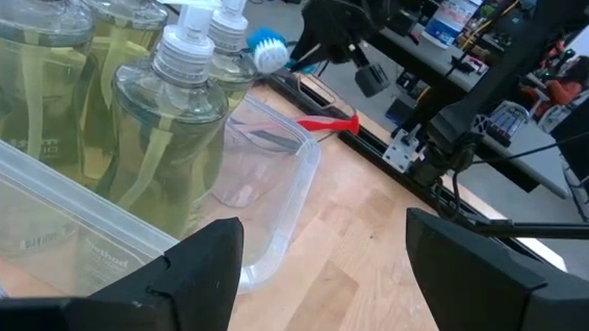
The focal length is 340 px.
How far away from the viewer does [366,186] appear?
580 millimetres

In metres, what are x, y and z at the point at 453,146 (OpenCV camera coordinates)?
(0.275, -0.033, 0.585)

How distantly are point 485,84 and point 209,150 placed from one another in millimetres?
477

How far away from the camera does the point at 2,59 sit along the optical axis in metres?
0.173

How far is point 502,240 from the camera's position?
0.623m

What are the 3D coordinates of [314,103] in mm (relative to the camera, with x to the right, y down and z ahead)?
(41, -127, 694)

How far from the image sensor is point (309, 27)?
1.308 feet

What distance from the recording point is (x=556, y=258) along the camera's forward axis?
2.259 ft

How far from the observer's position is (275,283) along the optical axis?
14.17 inches

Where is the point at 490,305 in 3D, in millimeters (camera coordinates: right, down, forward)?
(39, 28, 68)

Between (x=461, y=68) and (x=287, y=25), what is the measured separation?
337.6 cm

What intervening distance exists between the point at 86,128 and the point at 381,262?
379 millimetres

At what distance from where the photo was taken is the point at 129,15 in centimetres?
22.6

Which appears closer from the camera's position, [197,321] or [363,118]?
[197,321]

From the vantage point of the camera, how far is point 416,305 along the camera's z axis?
0.430 m

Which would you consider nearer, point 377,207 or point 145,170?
point 145,170

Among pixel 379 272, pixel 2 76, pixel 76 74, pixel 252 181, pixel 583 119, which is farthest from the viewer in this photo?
pixel 583 119

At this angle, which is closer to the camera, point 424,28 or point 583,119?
point 424,28

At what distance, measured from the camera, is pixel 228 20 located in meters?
0.213

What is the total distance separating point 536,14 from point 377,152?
0.320 meters

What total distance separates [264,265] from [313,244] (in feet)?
0.818

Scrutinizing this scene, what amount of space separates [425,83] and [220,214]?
0.783m

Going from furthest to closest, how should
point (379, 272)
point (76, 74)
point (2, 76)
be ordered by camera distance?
point (379, 272) > point (76, 74) > point (2, 76)
